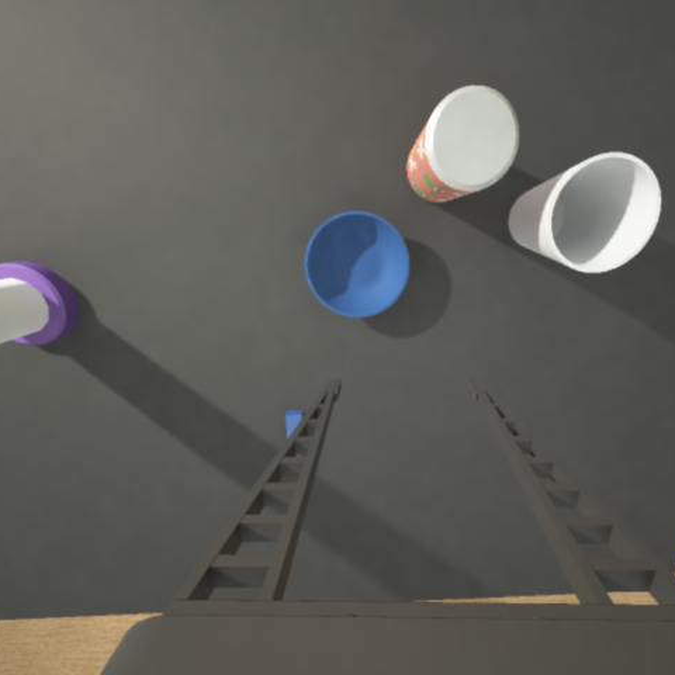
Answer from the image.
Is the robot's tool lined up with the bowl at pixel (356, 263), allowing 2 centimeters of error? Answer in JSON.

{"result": false}

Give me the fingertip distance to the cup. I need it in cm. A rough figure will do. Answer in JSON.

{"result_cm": 28}

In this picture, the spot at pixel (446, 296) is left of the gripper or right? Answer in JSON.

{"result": "right"}

